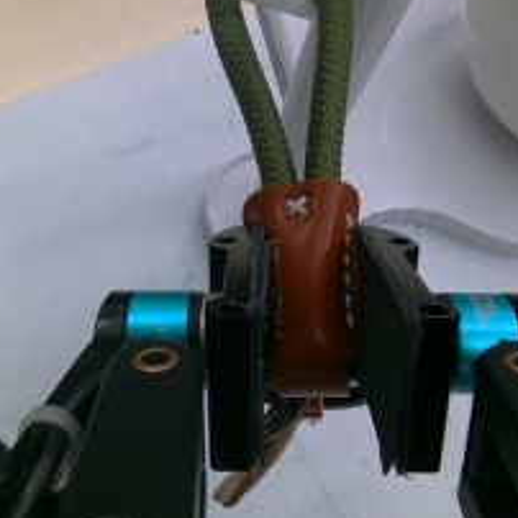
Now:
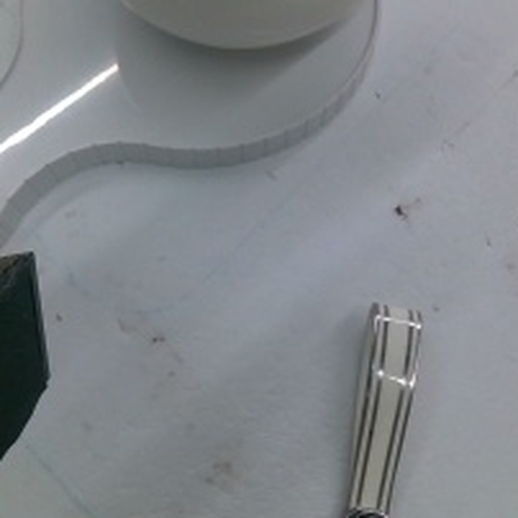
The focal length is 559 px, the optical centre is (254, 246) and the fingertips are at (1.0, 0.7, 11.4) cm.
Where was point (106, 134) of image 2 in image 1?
[422, 200]
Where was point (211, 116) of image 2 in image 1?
[514, 212]
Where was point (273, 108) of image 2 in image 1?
out of view
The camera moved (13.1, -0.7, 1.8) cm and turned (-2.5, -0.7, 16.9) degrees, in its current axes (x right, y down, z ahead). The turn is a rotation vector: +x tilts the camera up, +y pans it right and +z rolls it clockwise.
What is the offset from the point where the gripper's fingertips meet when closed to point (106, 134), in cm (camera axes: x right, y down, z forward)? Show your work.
In image 1: (422, 200)
Lens distortion: small
Without the rotation = (422, 200) rotated by (2.5, 0.7, -16.9) degrees = (406, 127)
Shift in x = 406 - 106 = 300 px
Pixels from centre = 406 - 254 = 152 px
Depth = (focal length · move right - pixels from centre · move ahead) / shift = (559 · 13.1 - 152 · 1.8) / 300 = (7322.9 - 273.6) / 300 = 7049.3 / 300 = 23.5 cm
Right of the camera = (x - centre x) · depth / focal length = (106 - 254) · 23.5 / 559 = -6.2 cm
Down from the camera = (y - centre y) · depth / focal length = (134 - 246) · 23.5 / 559 = -4.7 cm
Offset = (right, down, depth) - fingertips = (-6.2, -4.7, 23.5) - (1.0, 0.7, 11.4) = (-7.2, -5.4, 12.1) cm
If I closed now, would that point be between the fingertips? no
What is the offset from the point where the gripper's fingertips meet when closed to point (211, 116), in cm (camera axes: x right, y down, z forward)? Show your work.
In image 1: (514, 212)
Lens distortion: small
Without the rotation = (514, 212) rotated by (2.5, 0.7, -16.9) degrees = (499, 111)
Shift in x = 499 - 211 = 288 px
Pixels from centre = 499 - 254 = 245 px
Depth = (focal length · move right - pixels from centre · move ahead) / shift = (559 · 13.1 - 245 · 1.8) / 288 = (7322.9 - 441) / 288 = 6881.9 / 288 = 23.9 cm
Right of the camera = (x - centre x) · depth / focal length = (211 - 254) · 23.9 / 559 = -1.8 cm
Down from the camera = (y - centre y) · depth / focal length = (116 - 246) · 23.9 / 559 = -5.6 cm
Offset = (right, down, depth) - fingertips = (-1.8, -5.6, 23.9) - (1.0, 0.7, 11.4) = (-2.8, -6.3, 12.5) cm
If I closed now, would that point be between the fingertips? no
